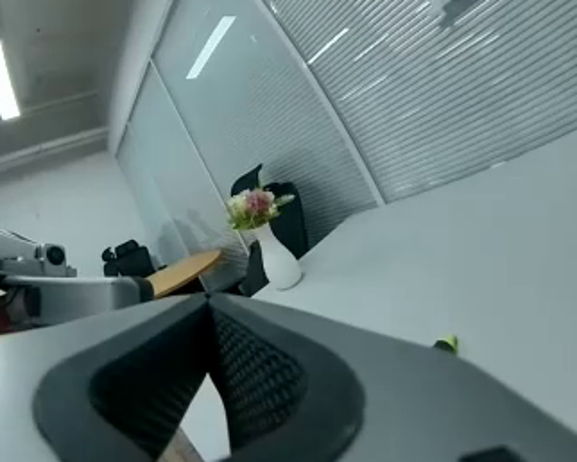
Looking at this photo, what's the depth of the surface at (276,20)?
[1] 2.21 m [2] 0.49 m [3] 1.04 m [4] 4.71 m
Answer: 3
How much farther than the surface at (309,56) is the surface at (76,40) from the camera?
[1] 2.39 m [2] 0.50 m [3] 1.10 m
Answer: 3
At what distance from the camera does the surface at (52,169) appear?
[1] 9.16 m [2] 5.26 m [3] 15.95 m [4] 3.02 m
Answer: 4
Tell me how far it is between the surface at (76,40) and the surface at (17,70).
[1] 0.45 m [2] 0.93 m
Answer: 2
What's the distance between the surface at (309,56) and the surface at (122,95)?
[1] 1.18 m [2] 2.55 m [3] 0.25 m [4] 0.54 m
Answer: 2
